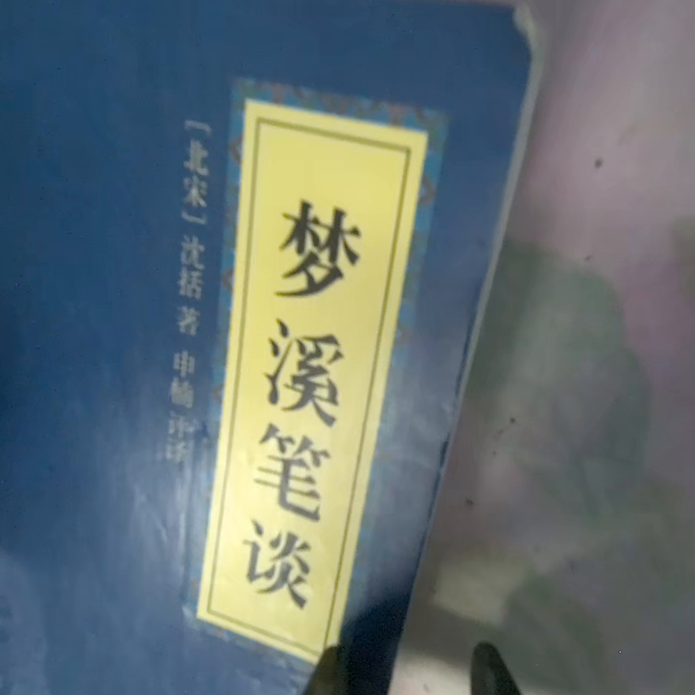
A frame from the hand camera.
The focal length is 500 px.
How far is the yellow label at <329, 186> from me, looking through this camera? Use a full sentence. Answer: Seen from the camera, the yellow label at <329, 186> lies at a depth of 8.2 cm.
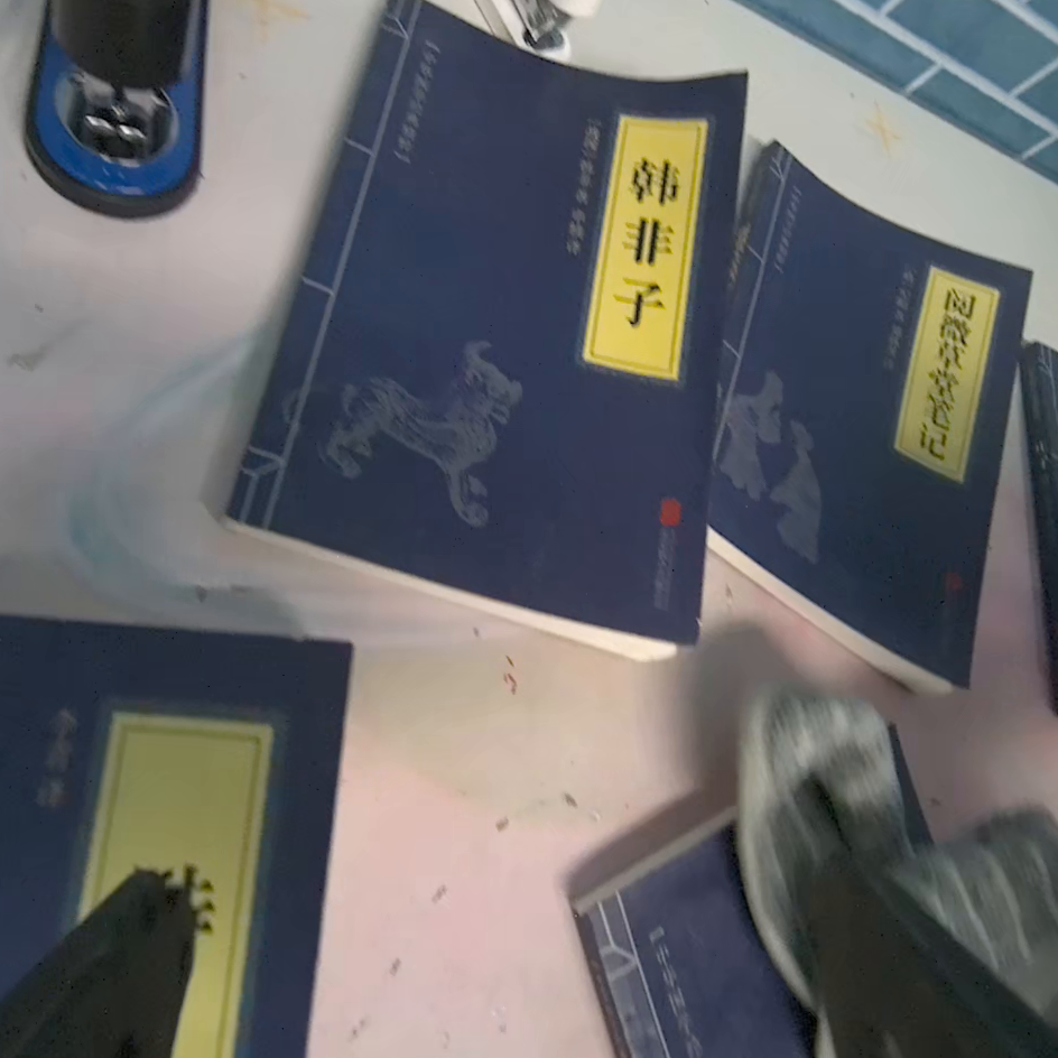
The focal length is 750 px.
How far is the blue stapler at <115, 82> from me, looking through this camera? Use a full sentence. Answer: Seen from the camera, the blue stapler at <115, 82> lies at a depth of 16.4 cm.
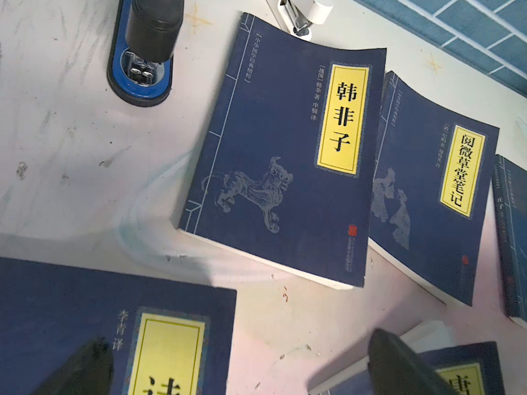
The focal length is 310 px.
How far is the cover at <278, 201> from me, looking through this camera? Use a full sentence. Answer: Seen from the camera, the cover at <278, 201> lies at a depth of 21.4 cm.
